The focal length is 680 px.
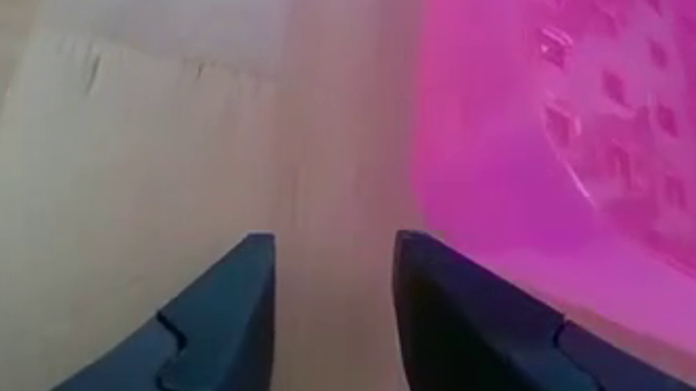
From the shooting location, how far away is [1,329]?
9.1cm

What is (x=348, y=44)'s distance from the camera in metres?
0.14

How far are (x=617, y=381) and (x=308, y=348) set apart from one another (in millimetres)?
56

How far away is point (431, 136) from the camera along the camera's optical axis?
0.14 metres

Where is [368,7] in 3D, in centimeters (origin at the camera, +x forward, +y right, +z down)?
(14.3, 0.4, -4.0)

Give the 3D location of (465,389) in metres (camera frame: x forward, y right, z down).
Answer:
(0.079, 0.013, 0.021)

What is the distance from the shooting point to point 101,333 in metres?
0.10

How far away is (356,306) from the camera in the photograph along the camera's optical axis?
0.12m

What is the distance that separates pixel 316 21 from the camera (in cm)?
13.6

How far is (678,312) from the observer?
0.488 feet

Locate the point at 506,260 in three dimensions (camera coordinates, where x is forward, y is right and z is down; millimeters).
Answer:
(137, 30, 12)

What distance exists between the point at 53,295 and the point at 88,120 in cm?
3.0

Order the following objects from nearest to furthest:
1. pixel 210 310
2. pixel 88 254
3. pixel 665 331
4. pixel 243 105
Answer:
pixel 210 310, pixel 88 254, pixel 243 105, pixel 665 331

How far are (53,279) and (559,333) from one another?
69 millimetres

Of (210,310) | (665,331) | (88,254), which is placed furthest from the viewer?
(665,331)

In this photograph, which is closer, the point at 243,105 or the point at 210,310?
the point at 210,310

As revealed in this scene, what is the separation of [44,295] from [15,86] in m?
0.04

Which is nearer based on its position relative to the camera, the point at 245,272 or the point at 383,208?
the point at 245,272

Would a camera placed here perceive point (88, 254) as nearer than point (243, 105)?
Yes

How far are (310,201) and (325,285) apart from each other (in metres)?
0.01

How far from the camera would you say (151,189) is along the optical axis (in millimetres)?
108

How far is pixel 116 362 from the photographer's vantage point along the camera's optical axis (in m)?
0.06

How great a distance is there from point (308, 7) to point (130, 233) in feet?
0.20
